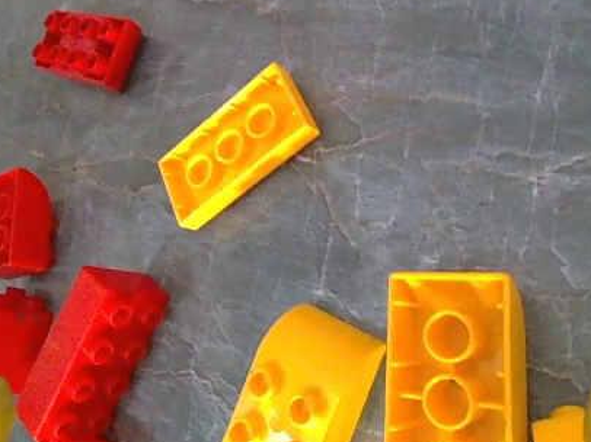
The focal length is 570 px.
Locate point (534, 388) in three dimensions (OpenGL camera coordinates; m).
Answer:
(0.063, -0.044, -0.152)

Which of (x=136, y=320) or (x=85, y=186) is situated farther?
(x=85, y=186)

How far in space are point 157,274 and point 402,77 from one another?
12.5 cm

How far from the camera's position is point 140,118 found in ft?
0.859

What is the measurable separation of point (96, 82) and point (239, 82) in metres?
0.072

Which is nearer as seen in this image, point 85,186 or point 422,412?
point 422,412

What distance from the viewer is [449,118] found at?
0.587 ft

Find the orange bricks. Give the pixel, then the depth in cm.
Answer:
(453,407), 14.4 cm

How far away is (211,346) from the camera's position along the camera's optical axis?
0.214 meters

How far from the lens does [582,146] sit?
0.511ft

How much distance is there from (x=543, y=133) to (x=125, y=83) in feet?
0.635

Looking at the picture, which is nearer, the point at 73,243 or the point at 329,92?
the point at 329,92

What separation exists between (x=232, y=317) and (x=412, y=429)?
0.084 m

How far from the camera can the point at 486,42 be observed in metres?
0.176

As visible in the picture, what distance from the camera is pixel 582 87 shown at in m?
0.158

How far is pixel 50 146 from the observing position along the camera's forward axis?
0.974 ft

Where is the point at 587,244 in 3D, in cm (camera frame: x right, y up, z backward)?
(7.8, -0.6, -15.1)

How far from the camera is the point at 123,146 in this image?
0.867 ft
